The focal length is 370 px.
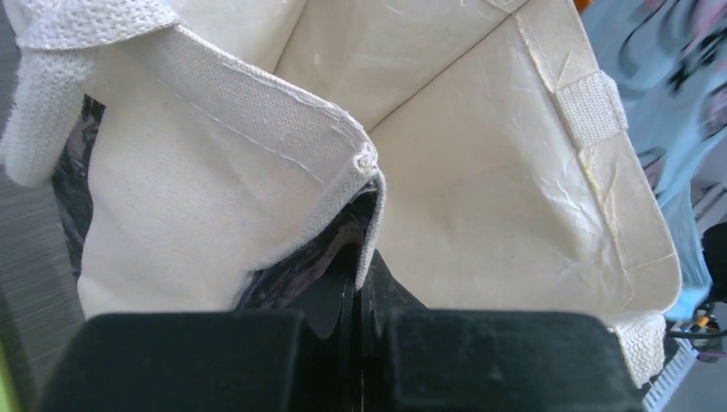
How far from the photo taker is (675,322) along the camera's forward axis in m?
0.487

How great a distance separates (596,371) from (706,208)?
813 mm

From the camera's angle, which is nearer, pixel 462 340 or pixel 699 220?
pixel 462 340

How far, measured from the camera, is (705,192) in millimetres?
643

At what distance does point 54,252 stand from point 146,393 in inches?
15.15

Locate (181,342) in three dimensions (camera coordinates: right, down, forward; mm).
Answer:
(-16, 12, 32)

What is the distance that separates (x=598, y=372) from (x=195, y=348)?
0.034 metres

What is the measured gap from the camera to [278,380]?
0.031m

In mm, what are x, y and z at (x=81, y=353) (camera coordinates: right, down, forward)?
(-24, 13, 32)

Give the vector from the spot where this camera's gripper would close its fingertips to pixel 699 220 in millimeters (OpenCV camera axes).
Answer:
(551, 3, 448)

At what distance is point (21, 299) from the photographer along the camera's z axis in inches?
11.76

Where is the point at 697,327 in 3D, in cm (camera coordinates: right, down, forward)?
(45.8, 16.5, 50.2)

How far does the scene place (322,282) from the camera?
10.0 centimetres

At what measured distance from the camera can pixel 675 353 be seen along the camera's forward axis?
0.467m

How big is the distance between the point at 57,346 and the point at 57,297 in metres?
0.040

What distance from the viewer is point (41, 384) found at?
0.280 m

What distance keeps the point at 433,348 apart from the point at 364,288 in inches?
2.55

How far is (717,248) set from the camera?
1.381 feet

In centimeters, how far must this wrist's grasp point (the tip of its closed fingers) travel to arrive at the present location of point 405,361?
11.8

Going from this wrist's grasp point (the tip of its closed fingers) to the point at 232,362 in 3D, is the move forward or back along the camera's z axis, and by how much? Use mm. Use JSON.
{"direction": "back", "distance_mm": 118}

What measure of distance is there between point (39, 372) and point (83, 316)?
4.6cm

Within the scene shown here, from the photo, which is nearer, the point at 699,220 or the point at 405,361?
the point at 405,361

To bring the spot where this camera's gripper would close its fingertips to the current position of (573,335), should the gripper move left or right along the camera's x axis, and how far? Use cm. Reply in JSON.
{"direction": "right", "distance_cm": 2.2}

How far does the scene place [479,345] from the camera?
3.2 centimetres
